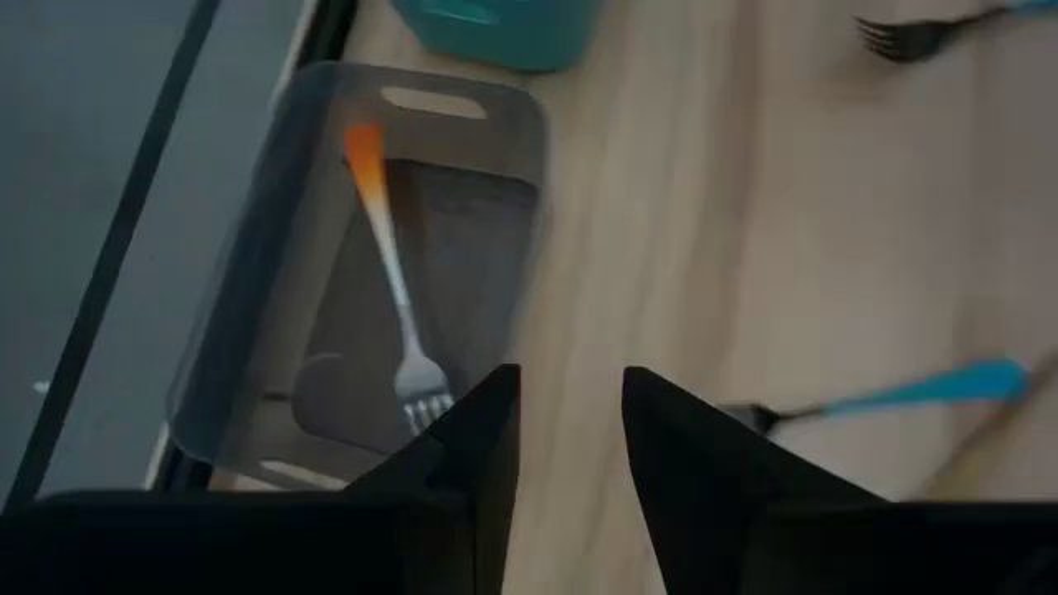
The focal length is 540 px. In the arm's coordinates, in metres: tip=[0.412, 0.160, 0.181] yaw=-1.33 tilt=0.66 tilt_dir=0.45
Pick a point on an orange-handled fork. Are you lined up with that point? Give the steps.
Orange-handled fork: pixel (420, 382)
Where the gripper would land if lowered straight down: (610, 439)
Error right in the picture ≈ -0.091 m
Error up in the picture ≈ 0.028 m
Picture right, in the arm's axes = (cos(yaw), sin(yaw)) = (cos(-1.33), sin(-1.33)) = (0.238, -0.971)
Picture up, in the arm's axes = (-sin(yaw), cos(yaw)) = (0.971, 0.238)
Move = error right · picture right + error up · picture up = -0.091 · (0.238, -0.971) + 0.028 · (0.971, 0.238) = (0.006, 0.095) m
Target = tip + move = (0.412, 0.160) + (0.006, 0.095) = (0.418, 0.255) m
Distance to move = √(0.006² + 0.095²) = 0.095 m
Lined up (within 0.02 m)? 0.095 ≥ 0.02, so no
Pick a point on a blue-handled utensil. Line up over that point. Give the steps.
Blue-handled utensil: pixel (989, 379)
Where the gripper would land if lowered straight down: (610, 439)
Error right in the picture ≈ 0.191 m
Error up in the picture ≈ 0.026 m
Picture right, in the arm's axes = (cos(yaw), sin(yaw)) = (cos(-1.33), sin(-1.33)) = (0.238, -0.971)
Picture up, in the arm's axes = (-sin(yaw), cos(yaw)) = (0.971, 0.238)
Move = error right · picture right + error up · picture up = 0.191 · (0.238, -0.971) + 0.026 · (0.971, 0.238) = (0.071, -0.179) m
Target = tip + move = (0.412, 0.160) + (0.071, -0.179) = (0.483, -0.019) m
Distance to move = √(0.071² + (-0.179)²) = 0.193 m
Lined up before the move (within 0.02 m)? 0.193 ≥ 0.02, so no
